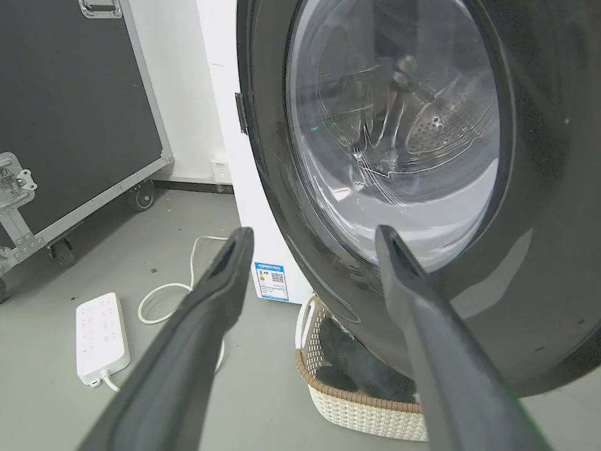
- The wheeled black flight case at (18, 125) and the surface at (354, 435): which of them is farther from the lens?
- The wheeled black flight case at (18, 125)
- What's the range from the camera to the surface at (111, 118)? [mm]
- ~1006 mm
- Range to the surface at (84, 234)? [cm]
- ~116.1 cm
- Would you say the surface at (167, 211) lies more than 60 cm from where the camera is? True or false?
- True
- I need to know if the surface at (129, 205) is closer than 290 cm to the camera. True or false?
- True
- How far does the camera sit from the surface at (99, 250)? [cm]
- ~106.3 cm
